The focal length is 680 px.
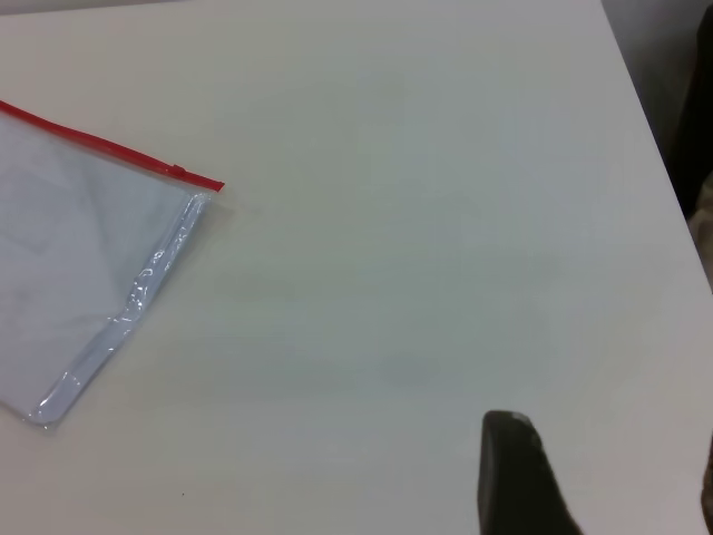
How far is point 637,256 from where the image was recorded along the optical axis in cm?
53.4

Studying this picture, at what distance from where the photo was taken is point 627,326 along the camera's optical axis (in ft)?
1.66

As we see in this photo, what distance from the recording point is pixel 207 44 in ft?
2.27

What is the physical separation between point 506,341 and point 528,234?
0.10 metres

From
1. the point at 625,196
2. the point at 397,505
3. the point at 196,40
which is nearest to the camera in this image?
the point at 397,505

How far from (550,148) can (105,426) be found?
427mm

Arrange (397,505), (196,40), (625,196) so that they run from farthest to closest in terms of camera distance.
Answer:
(196,40), (625,196), (397,505)

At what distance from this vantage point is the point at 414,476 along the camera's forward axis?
0.46 metres

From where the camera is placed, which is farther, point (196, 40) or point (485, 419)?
point (196, 40)

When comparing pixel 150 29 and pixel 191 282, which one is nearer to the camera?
pixel 191 282

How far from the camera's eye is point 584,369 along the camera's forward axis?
49.2 cm

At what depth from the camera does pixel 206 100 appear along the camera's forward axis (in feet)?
2.13

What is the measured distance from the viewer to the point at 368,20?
69.4cm

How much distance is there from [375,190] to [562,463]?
0.867ft

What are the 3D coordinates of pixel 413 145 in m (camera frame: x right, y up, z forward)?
(0.057, 0.114, 0.606)

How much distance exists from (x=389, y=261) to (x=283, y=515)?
8.23 inches

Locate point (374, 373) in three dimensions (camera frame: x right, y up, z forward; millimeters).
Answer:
(18, -75, 502)

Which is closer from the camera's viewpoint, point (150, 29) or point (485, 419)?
point (485, 419)

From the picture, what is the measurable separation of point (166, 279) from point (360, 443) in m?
0.21

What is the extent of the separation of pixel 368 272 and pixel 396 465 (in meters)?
0.15

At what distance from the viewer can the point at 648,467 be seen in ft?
1.50

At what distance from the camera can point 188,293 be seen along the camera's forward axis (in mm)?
546

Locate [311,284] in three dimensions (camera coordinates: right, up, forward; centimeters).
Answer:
(-3.1, -0.9, 54.2)
